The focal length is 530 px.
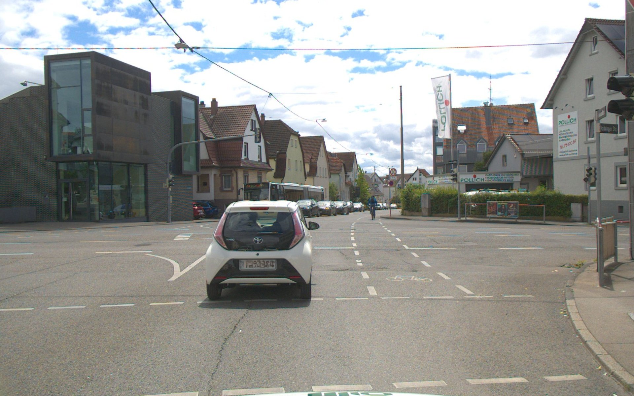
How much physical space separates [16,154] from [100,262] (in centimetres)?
2569

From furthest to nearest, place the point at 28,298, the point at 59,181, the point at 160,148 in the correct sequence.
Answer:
the point at 160,148, the point at 59,181, the point at 28,298

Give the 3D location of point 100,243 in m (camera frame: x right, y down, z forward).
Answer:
(-7.41, 1.53, 17.80)

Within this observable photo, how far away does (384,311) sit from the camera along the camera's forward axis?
744cm

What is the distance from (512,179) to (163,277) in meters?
39.5

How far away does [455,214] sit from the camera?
36644mm

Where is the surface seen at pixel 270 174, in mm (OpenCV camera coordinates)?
(-6276, -2426, 65444)

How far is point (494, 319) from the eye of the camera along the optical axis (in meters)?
6.91

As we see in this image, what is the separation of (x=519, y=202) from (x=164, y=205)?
2494 cm

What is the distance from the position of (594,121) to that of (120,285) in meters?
35.3

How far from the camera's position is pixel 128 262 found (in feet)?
42.5

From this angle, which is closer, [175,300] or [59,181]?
[175,300]

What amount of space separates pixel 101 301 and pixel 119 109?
1107 inches

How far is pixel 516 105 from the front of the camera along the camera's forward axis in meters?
73.4

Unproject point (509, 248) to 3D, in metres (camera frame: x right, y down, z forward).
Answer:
(5.99, 1.63, 17.08)

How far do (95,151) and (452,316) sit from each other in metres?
29.2

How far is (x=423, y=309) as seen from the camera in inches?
300

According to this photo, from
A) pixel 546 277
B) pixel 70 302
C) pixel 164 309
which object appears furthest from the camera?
pixel 546 277

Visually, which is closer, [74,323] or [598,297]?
[74,323]

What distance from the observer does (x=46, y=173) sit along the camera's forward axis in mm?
33136

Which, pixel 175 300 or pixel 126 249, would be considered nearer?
pixel 175 300

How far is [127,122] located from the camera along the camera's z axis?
34.7 m

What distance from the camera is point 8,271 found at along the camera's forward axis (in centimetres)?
1138
